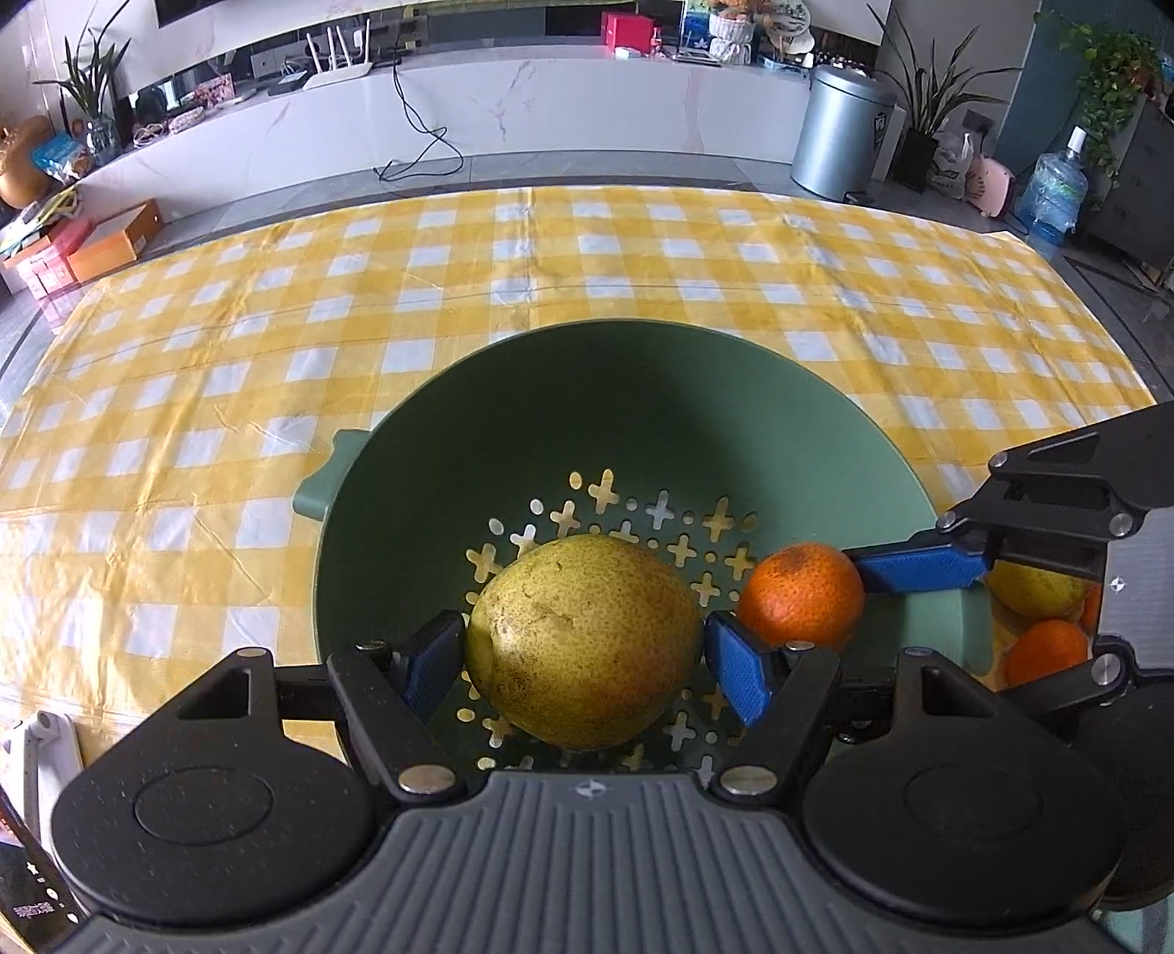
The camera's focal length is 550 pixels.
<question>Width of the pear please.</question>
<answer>5.5 cm</answer>
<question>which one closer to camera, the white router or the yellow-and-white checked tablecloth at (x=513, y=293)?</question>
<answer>The yellow-and-white checked tablecloth</answer>
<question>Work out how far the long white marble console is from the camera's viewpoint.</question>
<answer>129.0 cm</answer>
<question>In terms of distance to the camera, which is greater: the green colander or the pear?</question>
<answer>The green colander</answer>
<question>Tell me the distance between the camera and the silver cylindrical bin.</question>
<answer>117.6 cm</answer>
